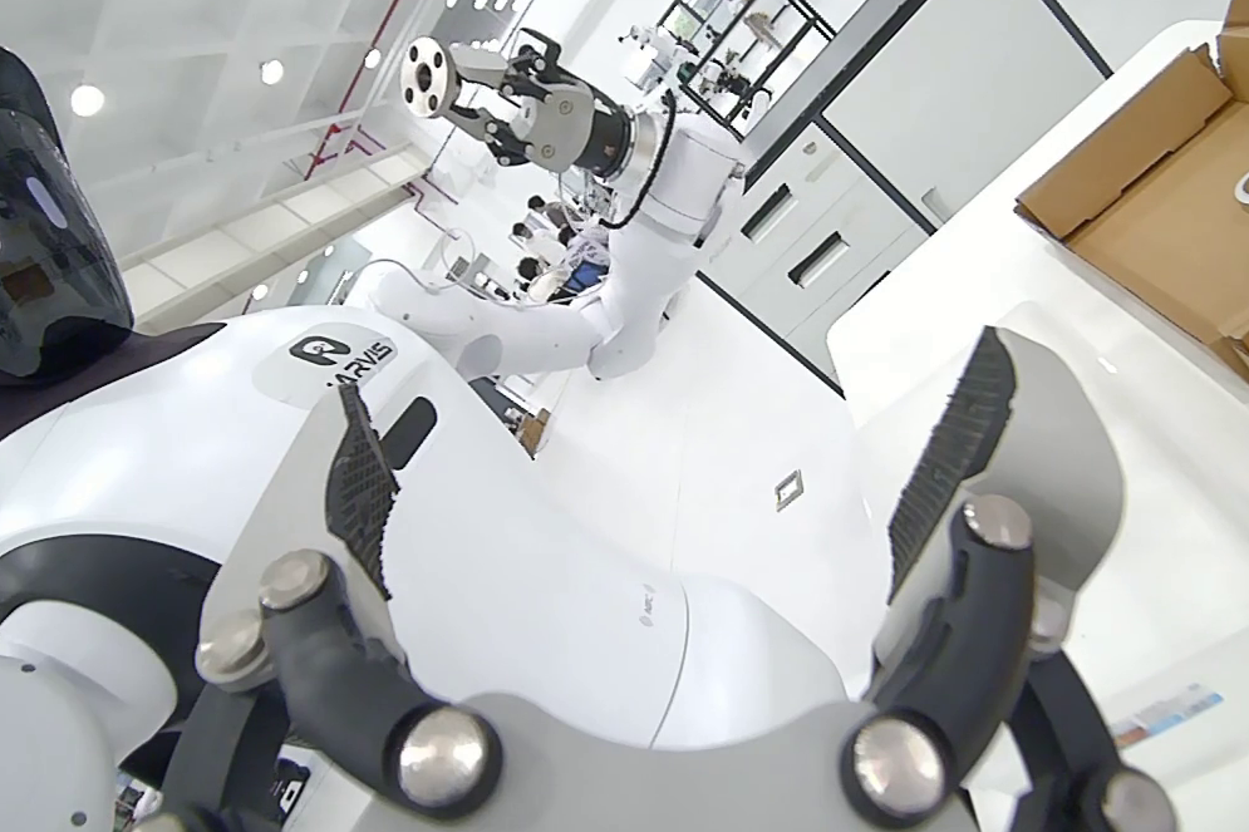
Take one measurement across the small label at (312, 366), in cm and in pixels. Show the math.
Real size ≈ 8.4 cm
Edges: (261, 391), (379, 335)
Size in the image = sqrt((379 - 261)^2 + (391 - 335)^2) = 131 px
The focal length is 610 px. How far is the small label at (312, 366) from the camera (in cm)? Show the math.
Distance = focal length * real size / size in the image = 610 * 8.4 / 131 = 39.1 cm
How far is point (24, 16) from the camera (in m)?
3.107
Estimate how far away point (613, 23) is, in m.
5.640
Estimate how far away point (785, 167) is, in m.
1.026
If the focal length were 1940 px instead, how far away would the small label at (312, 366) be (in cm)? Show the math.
Distance = focal length * real size / size in the image = 1940 * 8.4 / 131 = 124.4 cm
